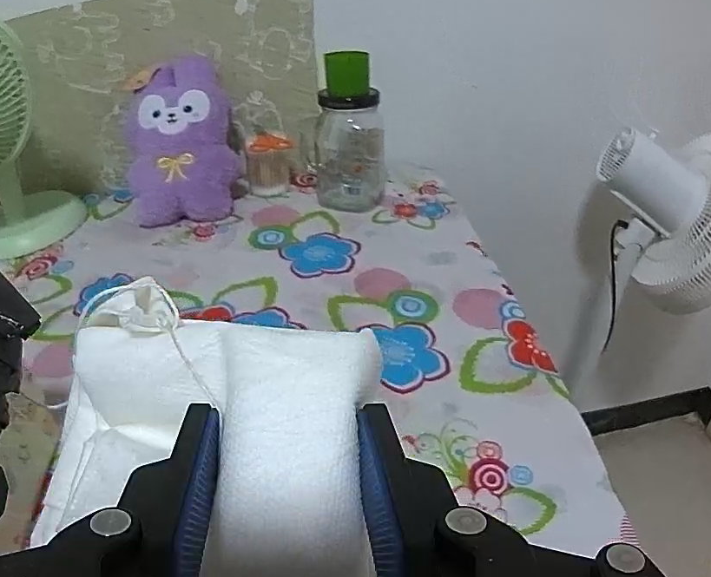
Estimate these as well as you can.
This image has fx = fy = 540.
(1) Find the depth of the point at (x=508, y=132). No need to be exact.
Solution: 77 cm
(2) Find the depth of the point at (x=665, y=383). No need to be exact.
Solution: 118 cm
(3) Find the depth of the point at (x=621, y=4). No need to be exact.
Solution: 67 cm
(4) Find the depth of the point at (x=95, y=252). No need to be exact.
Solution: 57 cm
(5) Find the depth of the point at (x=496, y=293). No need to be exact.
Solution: 50 cm
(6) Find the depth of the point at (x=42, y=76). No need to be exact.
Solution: 62 cm
